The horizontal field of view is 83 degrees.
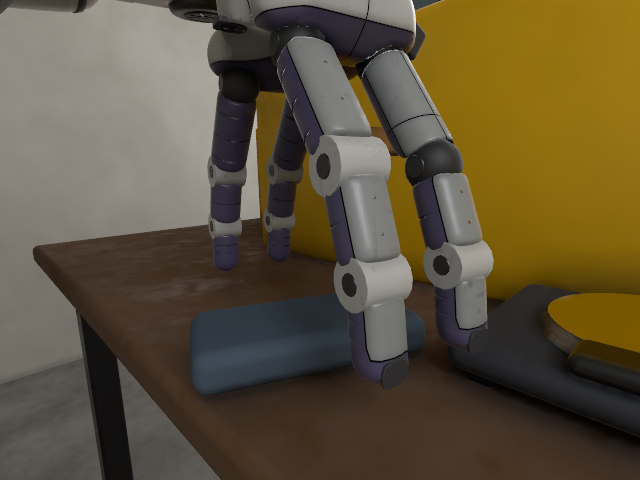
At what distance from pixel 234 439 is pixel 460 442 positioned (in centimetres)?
12.5

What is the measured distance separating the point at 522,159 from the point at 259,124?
464 mm

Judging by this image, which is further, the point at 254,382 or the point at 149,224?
the point at 149,224

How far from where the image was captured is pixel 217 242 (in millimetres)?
346

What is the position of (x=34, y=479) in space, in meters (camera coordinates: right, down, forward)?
(-0.911, 0.764, 1.145)

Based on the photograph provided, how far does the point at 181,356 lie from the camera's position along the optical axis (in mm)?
294

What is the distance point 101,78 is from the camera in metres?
1.812

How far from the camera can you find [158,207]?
2083 millimetres

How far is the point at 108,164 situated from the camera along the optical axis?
187.9cm

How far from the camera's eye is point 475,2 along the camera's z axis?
369mm

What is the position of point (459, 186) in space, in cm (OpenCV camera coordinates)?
(7.3, -2.8, 18.7)

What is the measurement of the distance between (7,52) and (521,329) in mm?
2175

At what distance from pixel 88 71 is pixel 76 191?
594 mm

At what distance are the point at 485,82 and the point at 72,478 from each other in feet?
5.061

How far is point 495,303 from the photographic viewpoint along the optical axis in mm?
394

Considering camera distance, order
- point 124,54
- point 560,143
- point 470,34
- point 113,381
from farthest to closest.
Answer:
point 124,54 → point 113,381 → point 470,34 → point 560,143

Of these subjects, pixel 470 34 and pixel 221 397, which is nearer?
pixel 221 397

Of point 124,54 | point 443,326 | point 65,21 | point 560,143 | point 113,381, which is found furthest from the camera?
point 124,54

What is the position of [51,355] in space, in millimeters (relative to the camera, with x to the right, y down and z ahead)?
(-1351, 581, 1805)

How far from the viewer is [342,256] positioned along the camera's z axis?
0.158 m

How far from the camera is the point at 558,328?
23.6 cm

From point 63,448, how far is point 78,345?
2.396 feet

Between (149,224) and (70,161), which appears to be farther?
(149,224)
